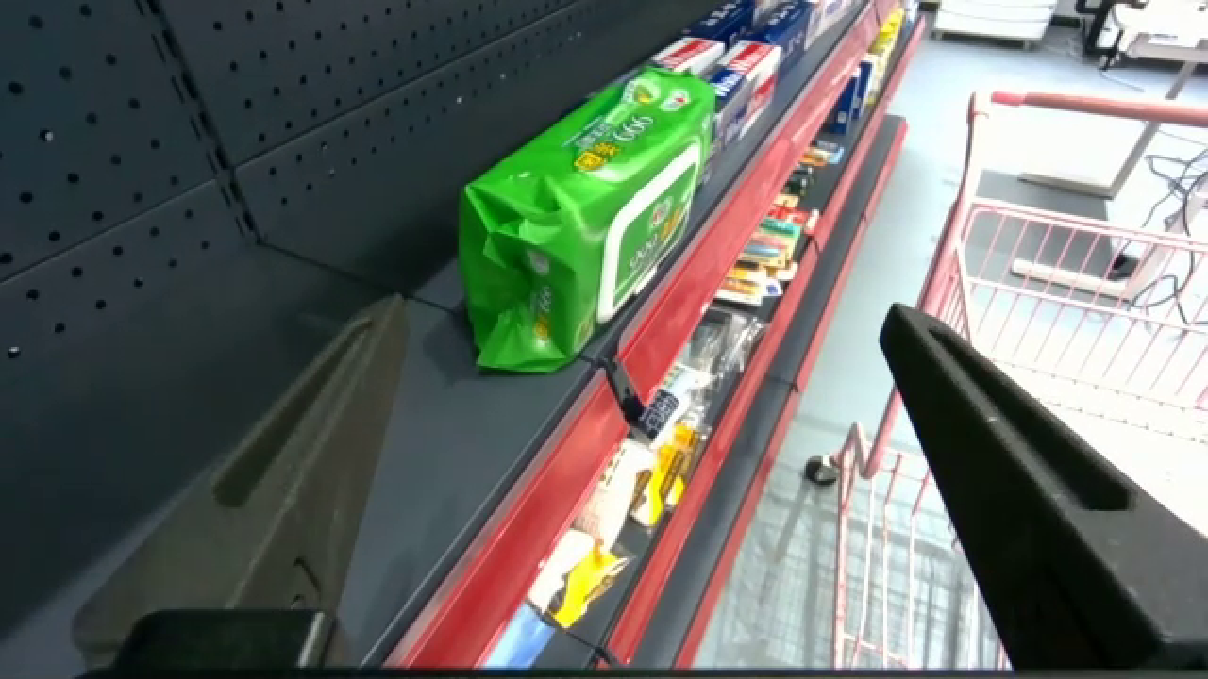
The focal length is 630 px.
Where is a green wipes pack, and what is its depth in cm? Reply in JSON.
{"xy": [576, 208], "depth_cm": 29.0}
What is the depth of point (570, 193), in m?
0.29
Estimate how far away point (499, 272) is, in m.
0.31
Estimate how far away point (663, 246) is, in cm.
39.0
